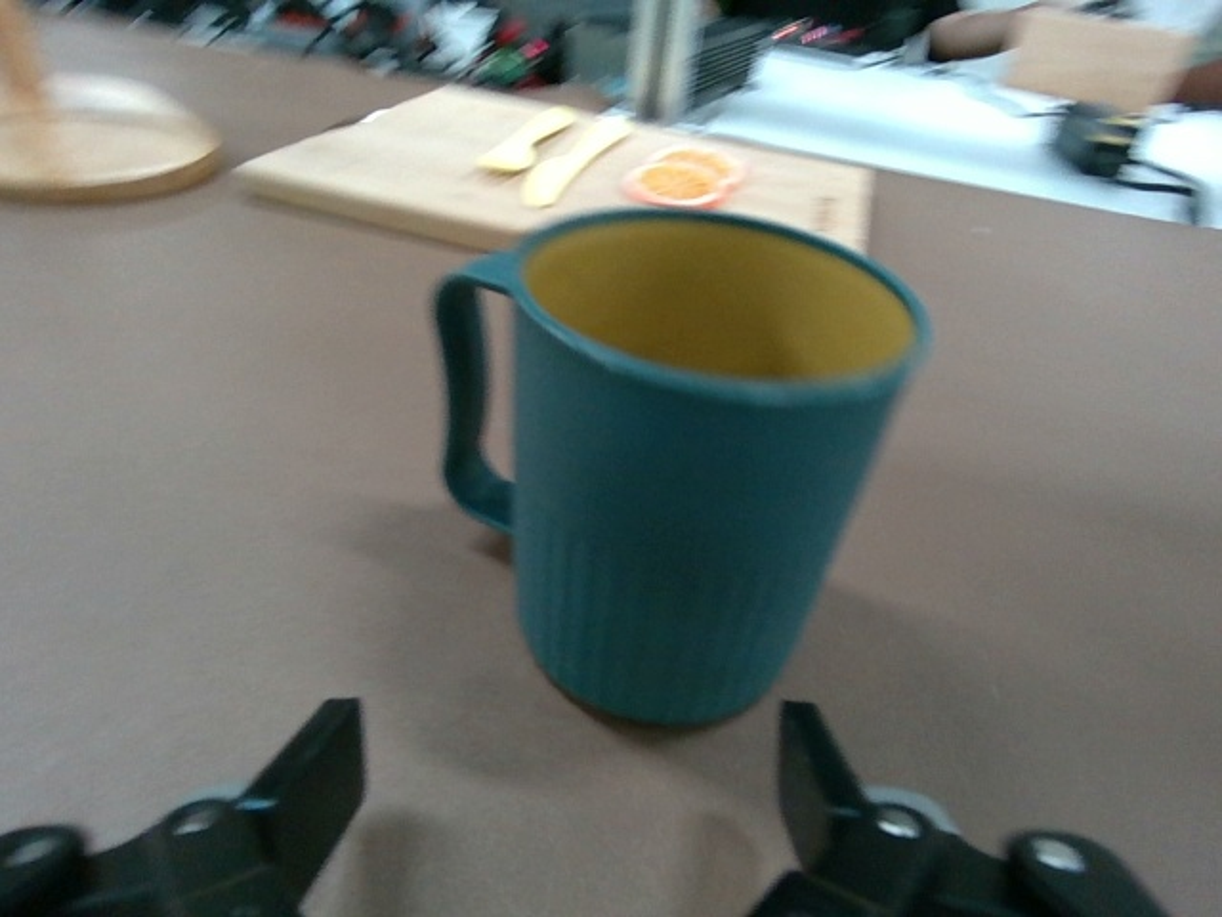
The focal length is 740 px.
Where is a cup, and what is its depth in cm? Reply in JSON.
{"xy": [715, 363], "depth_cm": 18.1}
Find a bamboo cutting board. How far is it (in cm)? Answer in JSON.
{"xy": [396, 170], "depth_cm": 40.9}
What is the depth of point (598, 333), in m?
0.170
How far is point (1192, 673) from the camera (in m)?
0.205
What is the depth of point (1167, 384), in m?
0.342
